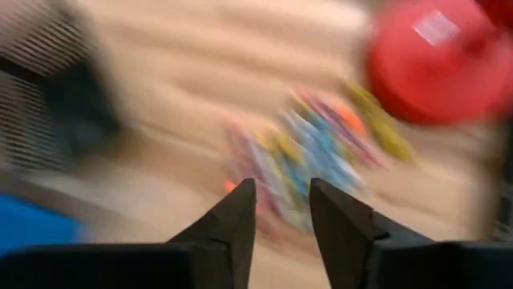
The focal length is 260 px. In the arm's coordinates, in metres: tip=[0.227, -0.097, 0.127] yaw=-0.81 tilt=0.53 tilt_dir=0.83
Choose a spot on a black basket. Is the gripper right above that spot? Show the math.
Black basket: pixel (58, 116)
Spot straight below the gripper: (278, 188)
Offset right in the image ≈ -0.227 m
Offset up in the image ≈ 0.072 m
Image right, in the arm's axes = (cos(yaw), sin(yaw)) = (cos(-0.81), sin(-0.81)) = (0.689, -0.724)
Image up, in the arm's axes = (-sin(yaw), cos(yaw)) = (0.724, 0.689)
Move = offset right · image right + offset up · image up = -0.227 · (0.689, -0.724) + 0.072 · (0.724, 0.689) = (-0.104, 0.214) m
Target = tip + move = (0.227, -0.097) + (-0.104, 0.214) = (0.123, 0.117) m
Distance to move = √((-0.104)² + 0.214²) = 0.238 m
Lined up (within 0.02 m)? 0.238 ≥ 0.02, so no
